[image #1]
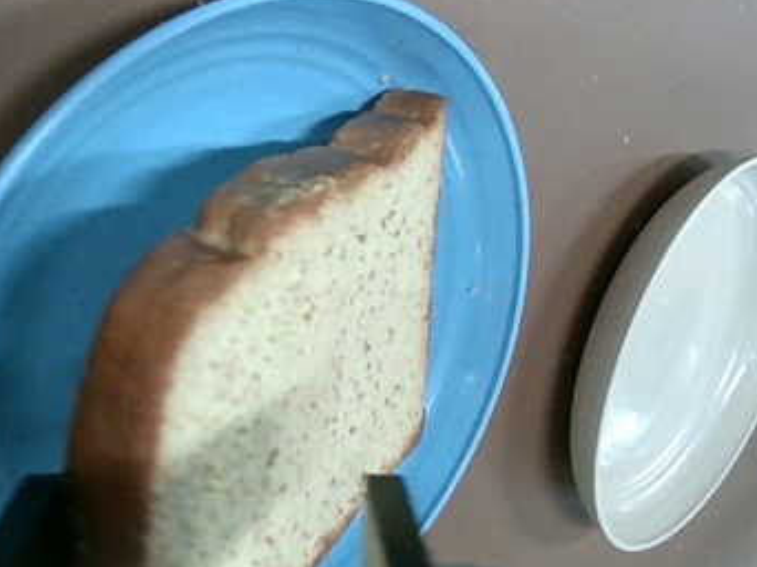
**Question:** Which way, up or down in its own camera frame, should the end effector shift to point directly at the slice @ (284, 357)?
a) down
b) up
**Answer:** b

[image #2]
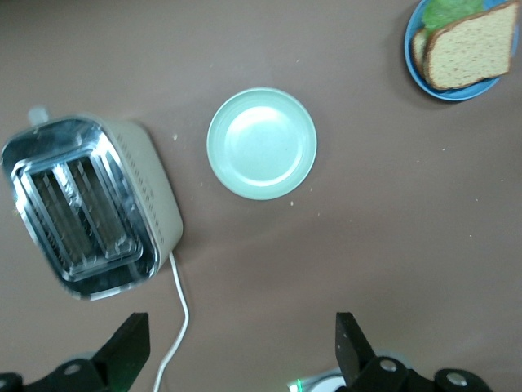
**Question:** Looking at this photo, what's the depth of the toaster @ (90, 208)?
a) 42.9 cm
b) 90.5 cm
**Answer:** a

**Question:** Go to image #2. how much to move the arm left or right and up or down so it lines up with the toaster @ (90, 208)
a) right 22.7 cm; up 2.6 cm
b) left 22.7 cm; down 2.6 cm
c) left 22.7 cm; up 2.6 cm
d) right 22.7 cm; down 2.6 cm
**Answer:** c

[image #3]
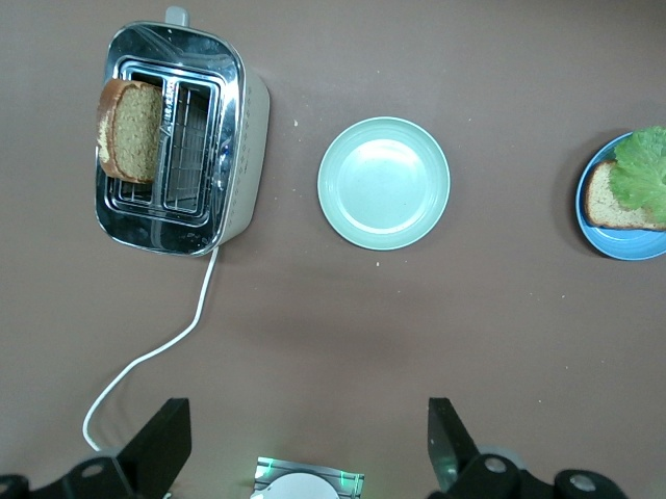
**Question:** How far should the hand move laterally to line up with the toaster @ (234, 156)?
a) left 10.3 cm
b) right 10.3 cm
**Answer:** a

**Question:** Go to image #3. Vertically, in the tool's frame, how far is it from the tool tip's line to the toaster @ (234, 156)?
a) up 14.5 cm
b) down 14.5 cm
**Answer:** a

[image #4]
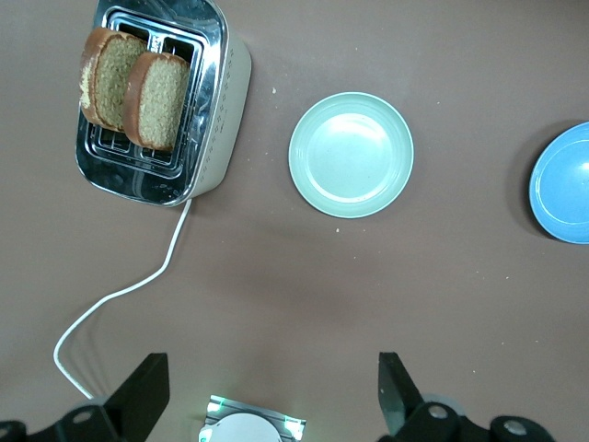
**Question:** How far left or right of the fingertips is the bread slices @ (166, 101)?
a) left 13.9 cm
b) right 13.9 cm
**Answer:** a

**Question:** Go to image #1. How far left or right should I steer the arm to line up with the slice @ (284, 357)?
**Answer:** Right 1.4 cm

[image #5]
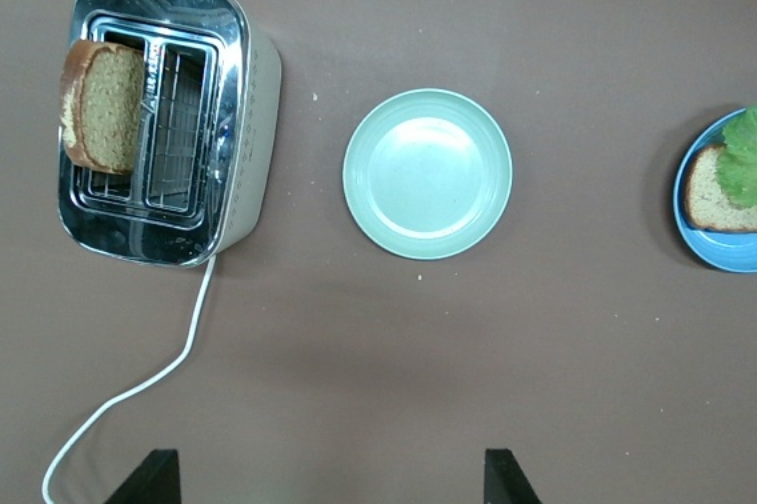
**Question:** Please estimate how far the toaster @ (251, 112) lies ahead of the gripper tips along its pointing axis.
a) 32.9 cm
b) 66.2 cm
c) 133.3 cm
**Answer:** a

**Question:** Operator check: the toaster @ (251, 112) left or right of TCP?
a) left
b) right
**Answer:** a

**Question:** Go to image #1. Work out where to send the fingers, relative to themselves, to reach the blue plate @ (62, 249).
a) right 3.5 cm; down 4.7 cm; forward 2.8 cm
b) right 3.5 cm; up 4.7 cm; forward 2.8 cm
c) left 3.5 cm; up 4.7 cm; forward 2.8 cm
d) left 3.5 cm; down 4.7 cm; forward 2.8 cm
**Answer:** c

